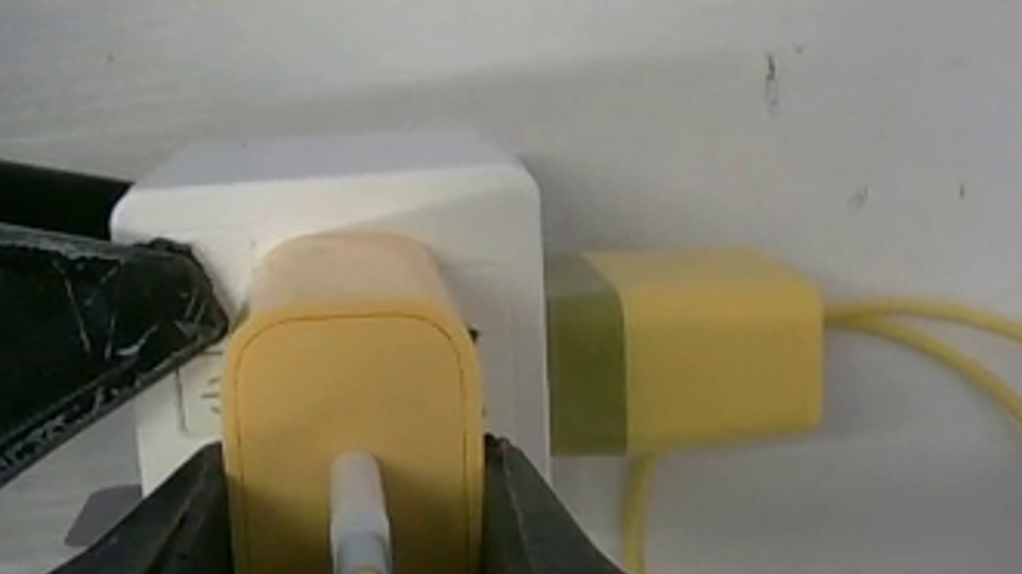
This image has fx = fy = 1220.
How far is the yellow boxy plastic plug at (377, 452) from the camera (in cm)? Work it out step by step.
True size ≈ 2.8 cm
Edges: (226, 452), (483, 452)
Size in pixels = 483 − 226 = 257 px
Distance = focal length × true size / size in pixels = 1220 × 2.8 / 257 = 13.3 cm
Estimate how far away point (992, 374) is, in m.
0.229
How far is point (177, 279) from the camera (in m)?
0.157
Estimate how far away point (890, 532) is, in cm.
23.0
